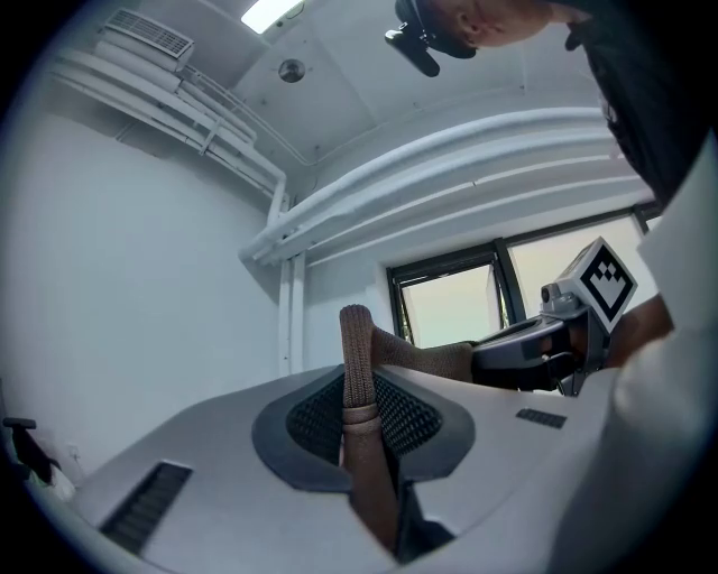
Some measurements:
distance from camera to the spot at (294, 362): 123.3 cm
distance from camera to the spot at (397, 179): 91.5 cm
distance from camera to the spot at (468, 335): 130.0 cm
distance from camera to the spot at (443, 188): 84.4 cm
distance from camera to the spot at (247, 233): 156.7 cm
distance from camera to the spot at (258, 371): 135.2 cm
